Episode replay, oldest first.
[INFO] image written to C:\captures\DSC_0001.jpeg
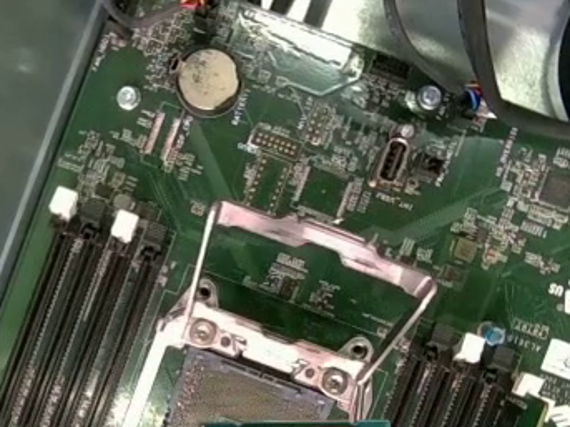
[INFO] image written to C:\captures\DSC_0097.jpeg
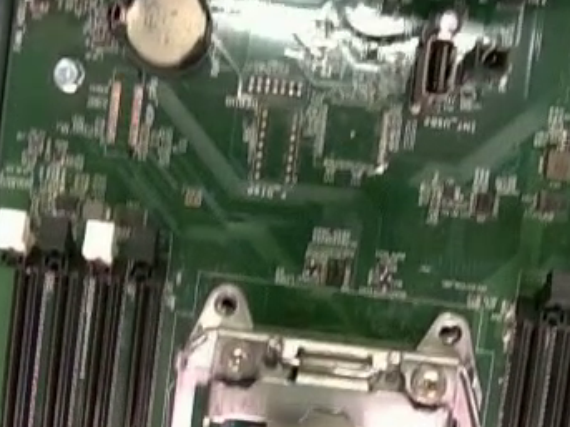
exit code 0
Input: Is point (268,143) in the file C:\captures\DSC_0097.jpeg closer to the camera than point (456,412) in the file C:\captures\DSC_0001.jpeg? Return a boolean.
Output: true
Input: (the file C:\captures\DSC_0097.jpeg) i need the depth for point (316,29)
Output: 16.7 cm
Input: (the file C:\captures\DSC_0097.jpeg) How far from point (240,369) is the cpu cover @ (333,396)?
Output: 2.3 cm
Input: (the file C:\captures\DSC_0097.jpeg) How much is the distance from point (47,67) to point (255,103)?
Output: 5.3 cm
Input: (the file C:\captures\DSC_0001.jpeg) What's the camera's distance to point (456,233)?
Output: 22.4 cm
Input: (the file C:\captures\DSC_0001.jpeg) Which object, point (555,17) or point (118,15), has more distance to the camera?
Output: point (555,17)
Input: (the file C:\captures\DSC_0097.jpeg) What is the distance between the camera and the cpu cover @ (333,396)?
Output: 15.6 cm
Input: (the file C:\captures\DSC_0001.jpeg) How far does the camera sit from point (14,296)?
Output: 21.5 cm
